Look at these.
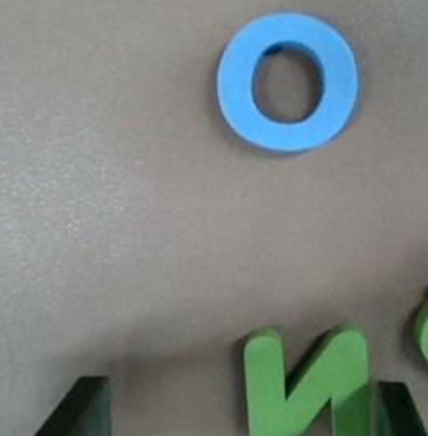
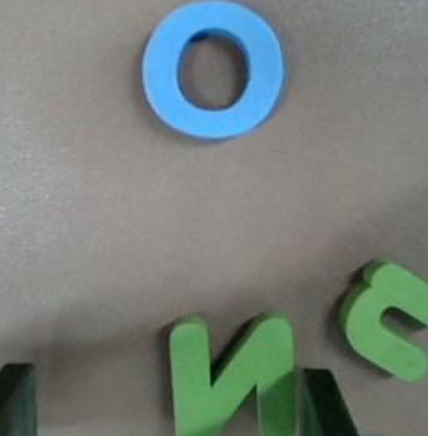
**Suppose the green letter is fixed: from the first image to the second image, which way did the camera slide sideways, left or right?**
Right

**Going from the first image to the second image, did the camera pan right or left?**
Right

